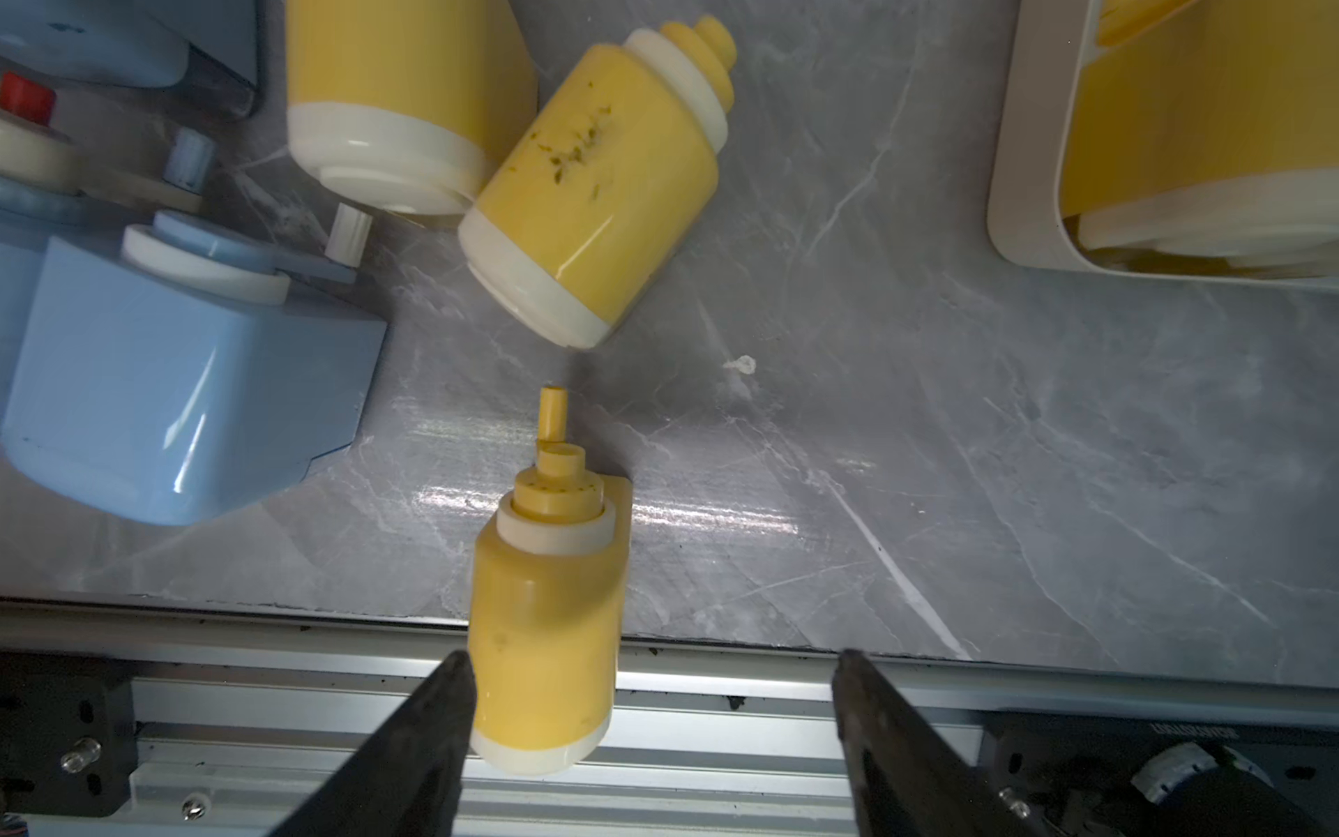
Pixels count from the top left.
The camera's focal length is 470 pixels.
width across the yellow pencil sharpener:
4.3cm
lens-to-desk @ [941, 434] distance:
21.1cm
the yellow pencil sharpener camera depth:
12.6cm
